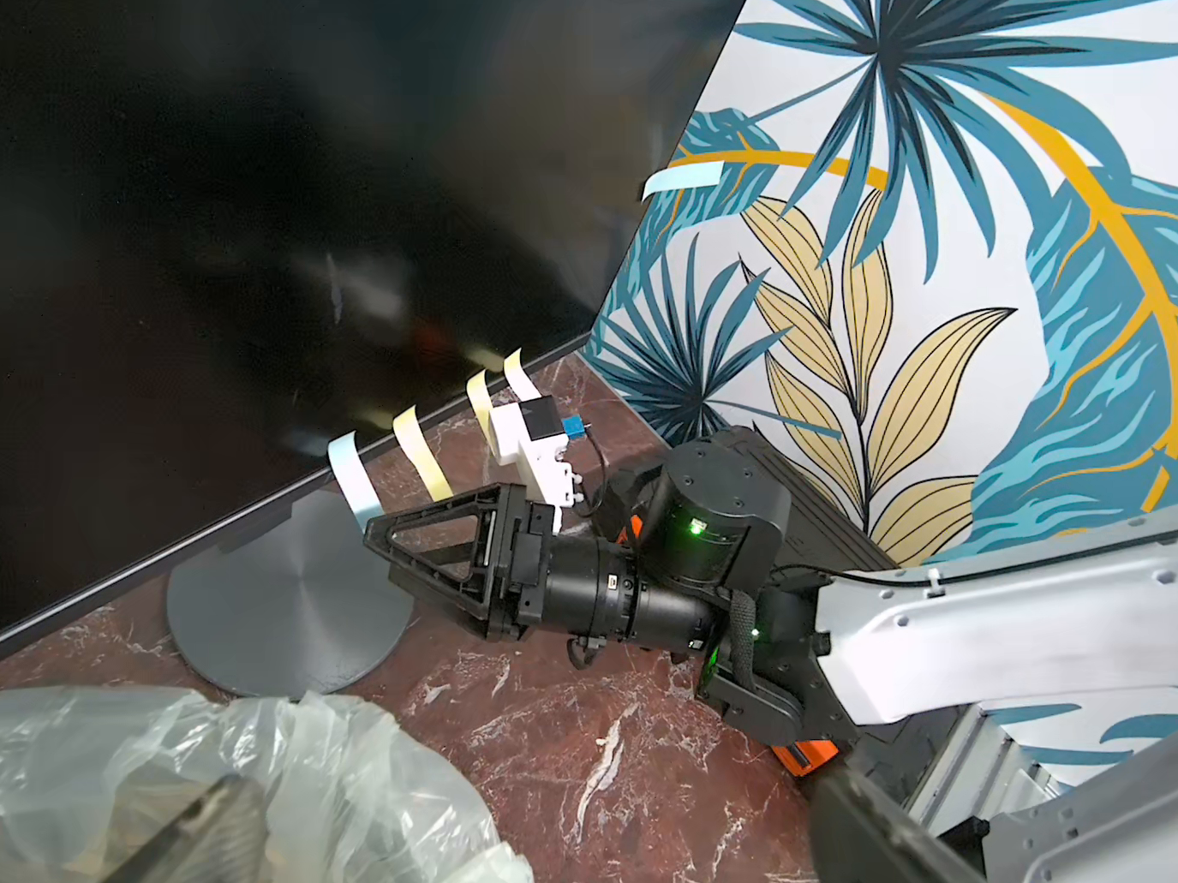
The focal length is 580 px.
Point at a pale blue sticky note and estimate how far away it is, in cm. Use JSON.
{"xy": [684, 177], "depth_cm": 47.6}
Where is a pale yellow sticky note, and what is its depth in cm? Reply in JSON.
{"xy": [409, 434], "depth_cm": 41.2}
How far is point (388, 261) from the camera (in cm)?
29.3
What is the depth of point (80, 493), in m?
0.239
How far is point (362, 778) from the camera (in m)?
0.175
